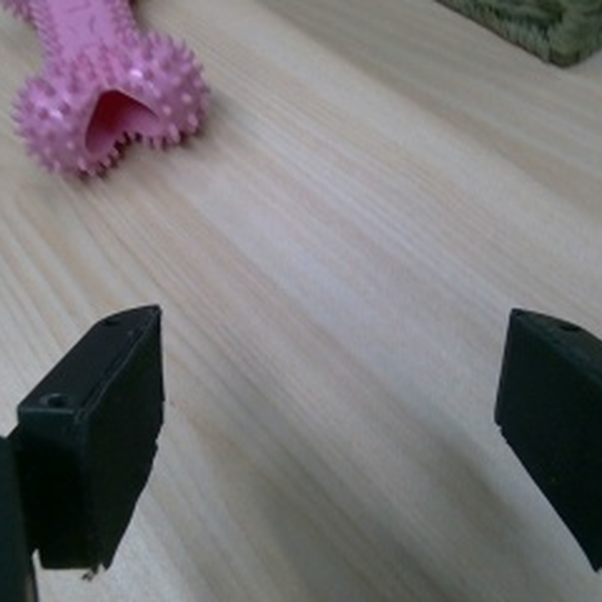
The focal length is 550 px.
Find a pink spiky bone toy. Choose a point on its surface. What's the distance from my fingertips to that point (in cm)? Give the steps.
Where the fingertips would meet: pixel (320, 332), depth ≈ 11.2 cm
Pink spiky bone toy: pixel (116, 91), depth ≈ 16.1 cm
Ahead = object depth - fingertip depth = 16.1 - 11.2 = 4.9 cm
Right of the fingertips ≈ -5.6 cm
Down from the fingertips ≈ -6.8 cm
Total distance = √(ahead² + right² + down²) = √(4.9² + (-5.6)² + (-6.8)²) = 10.1 cm
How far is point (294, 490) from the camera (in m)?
0.12
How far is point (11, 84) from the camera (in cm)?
20.6
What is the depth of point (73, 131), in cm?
15.4
